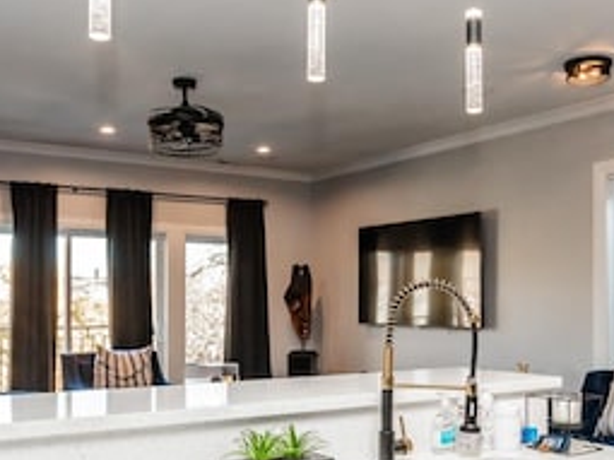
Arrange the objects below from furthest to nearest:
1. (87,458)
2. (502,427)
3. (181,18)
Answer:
1. (181,18)
2. (502,427)
3. (87,458)

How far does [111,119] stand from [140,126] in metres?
0.28

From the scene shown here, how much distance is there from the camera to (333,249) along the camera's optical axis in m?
7.71

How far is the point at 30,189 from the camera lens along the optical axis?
645 centimetres

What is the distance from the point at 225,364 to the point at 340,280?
1.44 meters

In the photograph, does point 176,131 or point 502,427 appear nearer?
point 502,427

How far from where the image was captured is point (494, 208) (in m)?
5.83

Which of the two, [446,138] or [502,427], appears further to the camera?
[446,138]

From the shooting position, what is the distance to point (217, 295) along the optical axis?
7.44m

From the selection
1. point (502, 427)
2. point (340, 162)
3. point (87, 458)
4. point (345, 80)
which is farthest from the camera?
point (340, 162)

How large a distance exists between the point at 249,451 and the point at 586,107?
13.4 feet

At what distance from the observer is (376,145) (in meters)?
6.68

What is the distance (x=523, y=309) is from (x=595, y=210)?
0.91 metres

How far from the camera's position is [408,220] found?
6.72 metres

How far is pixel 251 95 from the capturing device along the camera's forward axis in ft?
16.9

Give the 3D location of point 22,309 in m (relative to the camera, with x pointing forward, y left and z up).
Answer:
(6.28, 2.25, -0.65)

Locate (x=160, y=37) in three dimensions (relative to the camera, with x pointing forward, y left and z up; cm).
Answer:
(406, 73, 95)

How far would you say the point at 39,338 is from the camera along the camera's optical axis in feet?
20.6

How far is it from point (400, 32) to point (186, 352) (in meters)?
4.17

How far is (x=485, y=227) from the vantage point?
589 centimetres

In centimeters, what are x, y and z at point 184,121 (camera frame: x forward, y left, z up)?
(426, 65, 56)

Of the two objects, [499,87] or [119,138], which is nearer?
[499,87]

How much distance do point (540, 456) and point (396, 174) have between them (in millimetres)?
4959
